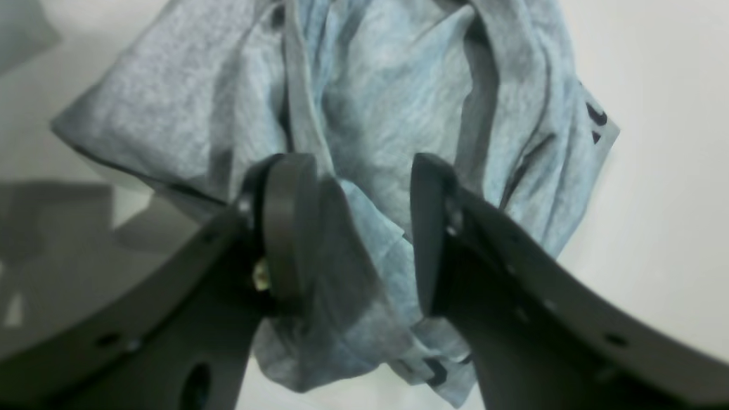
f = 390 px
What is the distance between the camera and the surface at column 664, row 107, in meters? approximately 0.254 m
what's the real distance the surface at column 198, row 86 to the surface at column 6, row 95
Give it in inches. approximately 3.5 in
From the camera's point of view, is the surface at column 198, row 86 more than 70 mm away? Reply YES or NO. YES
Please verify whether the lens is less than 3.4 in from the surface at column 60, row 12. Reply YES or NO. NO
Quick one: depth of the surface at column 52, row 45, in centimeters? approximately 17.3 cm
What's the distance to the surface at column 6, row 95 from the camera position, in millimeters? approximately 171 mm
